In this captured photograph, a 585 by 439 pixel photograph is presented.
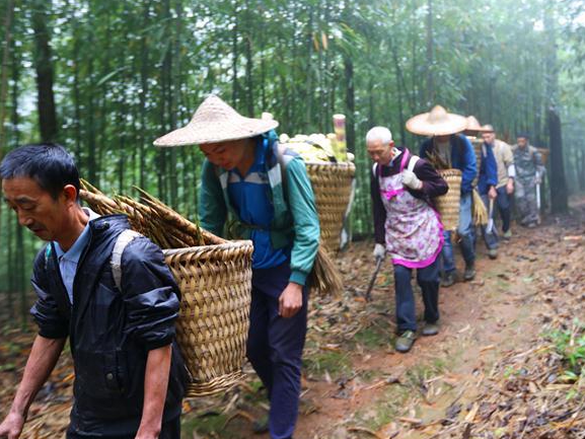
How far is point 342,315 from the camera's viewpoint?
435 centimetres

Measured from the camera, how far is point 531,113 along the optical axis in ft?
32.7

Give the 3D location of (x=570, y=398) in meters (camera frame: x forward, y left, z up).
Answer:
(2.45, -1.41, -0.91)

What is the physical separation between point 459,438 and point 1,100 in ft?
10.4

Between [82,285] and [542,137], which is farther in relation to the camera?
[542,137]

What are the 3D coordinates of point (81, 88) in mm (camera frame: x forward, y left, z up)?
(4899, 2047, 1282)

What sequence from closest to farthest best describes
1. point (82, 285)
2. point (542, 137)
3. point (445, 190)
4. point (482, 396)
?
point (82, 285) < point (482, 396) < point (445, 190) < point (542, 137)

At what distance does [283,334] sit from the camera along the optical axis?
96.1 inches

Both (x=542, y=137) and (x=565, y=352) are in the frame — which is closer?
(x=565, y=352)

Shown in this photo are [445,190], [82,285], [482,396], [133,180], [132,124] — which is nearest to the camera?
[82,285]

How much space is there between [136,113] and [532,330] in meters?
3.98

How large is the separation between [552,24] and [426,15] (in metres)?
4.03

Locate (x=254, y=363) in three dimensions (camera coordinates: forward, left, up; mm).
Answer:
(2664, 193, -757)

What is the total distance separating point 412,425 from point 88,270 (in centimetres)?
207

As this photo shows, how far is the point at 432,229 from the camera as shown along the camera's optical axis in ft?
12.0

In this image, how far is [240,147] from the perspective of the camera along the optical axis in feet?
7.43

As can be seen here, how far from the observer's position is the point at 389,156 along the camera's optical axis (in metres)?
3.61

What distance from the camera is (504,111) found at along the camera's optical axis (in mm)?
9326

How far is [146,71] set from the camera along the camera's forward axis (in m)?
4.40

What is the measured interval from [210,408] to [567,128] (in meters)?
22.5

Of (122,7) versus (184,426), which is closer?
(184,426)

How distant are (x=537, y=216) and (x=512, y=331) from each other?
5593 millimetres

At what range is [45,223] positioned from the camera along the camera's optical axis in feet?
4.65
